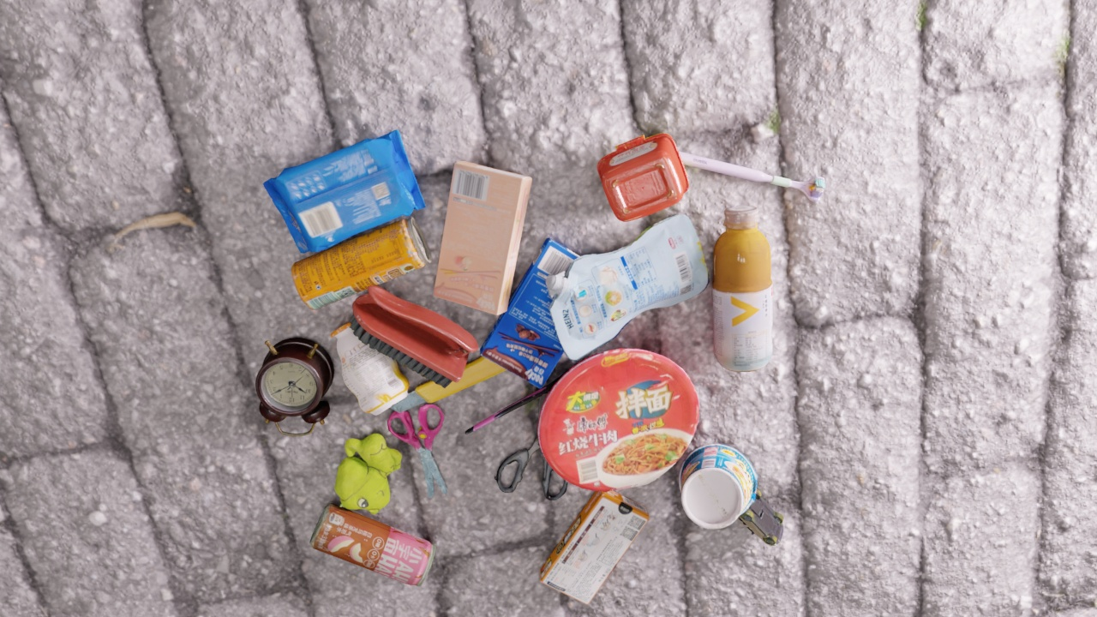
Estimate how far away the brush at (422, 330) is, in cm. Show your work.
Edge pixels: (353, 303), (466, 363)
Real size parallel to the image plane ≈ 14.5 cm
Apparent size = √((466 - 353)² + (363 - 303)²) = 128 px
Focal length ≈ 790 px
Distance from the camera = focal length · real size / apparent size = 790 · 14.5 / 128 = 89.5 cm
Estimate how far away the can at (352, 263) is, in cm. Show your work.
Edge pixels: (295, 288), (422, 238)
Real size parallel to the image plane ≈ 15.1 cm
Apparent size = √((422 - 295)² + (288 - 238)²) = 136 px
Distance from the camera = focal length · real size / apparent size = 790 · 15.1 / 136 = 87.7 cm
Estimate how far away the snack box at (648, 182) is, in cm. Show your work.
Edge pixels: (604, 190), (682, 161)
Real size parallel to the image plane ≈ 9.0 cm
Apparent size = √((682 - 604)² + (190 - 161)²) = 83 px
Distance from the camera = focal length · real size / apparent size = 790 · 9.0 / 83 = 85.7 cm
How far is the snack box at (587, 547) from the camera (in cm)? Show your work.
Edge pixels: (626, 497), (560, 592)
Real size parallel to the image plane ≈ 15.0 cm
Apparent size = √((626 - 560)² + (592 - 497)²) = 116 px
Distance from the camera = focal length · real size / apparent size = 790 · 15.0 / 116 = 102.2 cm
